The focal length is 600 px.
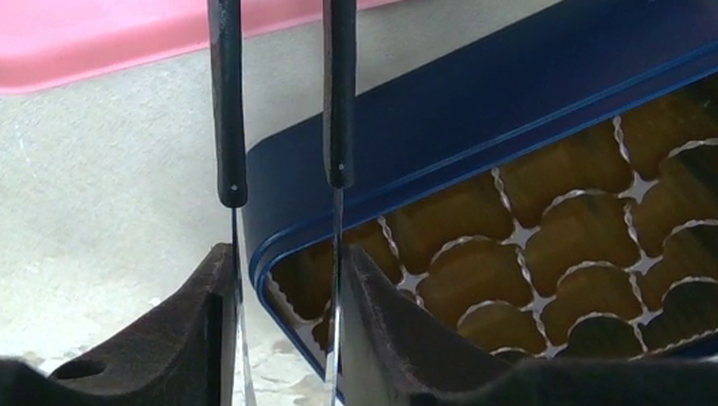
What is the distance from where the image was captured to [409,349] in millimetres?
83

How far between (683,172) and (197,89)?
200 millimetres

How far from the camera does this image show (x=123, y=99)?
20.4cm

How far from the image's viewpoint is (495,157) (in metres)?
0.18

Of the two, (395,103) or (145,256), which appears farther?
(145,256)

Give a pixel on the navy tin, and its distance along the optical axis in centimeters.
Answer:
(524,60), 20.6 centimeters

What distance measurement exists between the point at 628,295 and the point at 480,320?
6.6cm

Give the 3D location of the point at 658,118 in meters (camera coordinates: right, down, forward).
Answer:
(0.107, -0.031, 0.226)

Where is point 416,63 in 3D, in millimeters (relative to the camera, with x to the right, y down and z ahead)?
(21, -52, 223)

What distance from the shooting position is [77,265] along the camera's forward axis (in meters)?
0.25

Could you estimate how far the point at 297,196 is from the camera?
199mm

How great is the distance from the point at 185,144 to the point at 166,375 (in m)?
0.17

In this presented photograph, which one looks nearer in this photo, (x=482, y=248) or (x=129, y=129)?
(x=129, y=129)

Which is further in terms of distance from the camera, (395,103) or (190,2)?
(395,103)

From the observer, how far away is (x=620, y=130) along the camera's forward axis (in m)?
0.21

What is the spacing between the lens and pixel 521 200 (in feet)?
0.72

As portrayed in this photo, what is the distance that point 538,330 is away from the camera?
0.895ft

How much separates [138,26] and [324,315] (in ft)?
0.40
